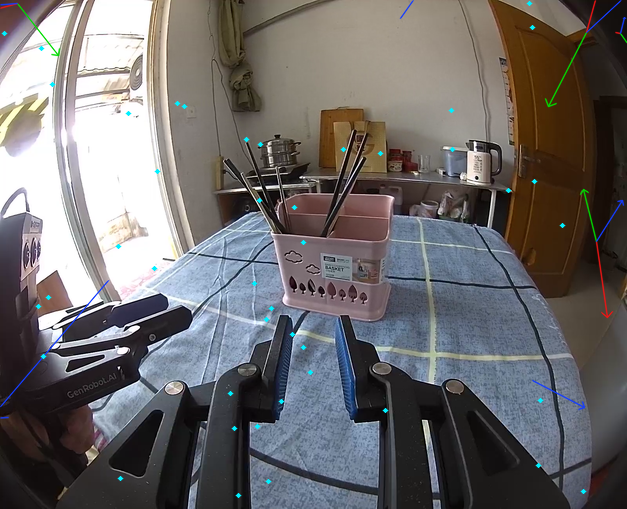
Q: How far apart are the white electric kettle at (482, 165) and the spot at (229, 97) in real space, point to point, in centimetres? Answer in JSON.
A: {"value_cm": 174.6}
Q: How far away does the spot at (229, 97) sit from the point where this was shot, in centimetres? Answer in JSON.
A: {"value_cm": 143.2}
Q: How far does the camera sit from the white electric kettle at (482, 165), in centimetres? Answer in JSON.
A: {"value_cm": 93.1}
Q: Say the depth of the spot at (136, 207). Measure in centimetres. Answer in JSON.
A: {"value_cm": 289.2}
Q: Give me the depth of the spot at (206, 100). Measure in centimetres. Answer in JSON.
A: {"value_cm": 125.8}
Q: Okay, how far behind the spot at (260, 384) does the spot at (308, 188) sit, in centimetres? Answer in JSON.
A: {"value_cm": 125.8}
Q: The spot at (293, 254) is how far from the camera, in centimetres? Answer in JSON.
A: {"value_cm": 30.5}
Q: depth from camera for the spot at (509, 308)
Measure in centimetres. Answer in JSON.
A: {"value_cm": 26.1}
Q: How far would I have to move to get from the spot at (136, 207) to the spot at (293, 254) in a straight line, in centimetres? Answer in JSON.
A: {"value_cm": 378.9}
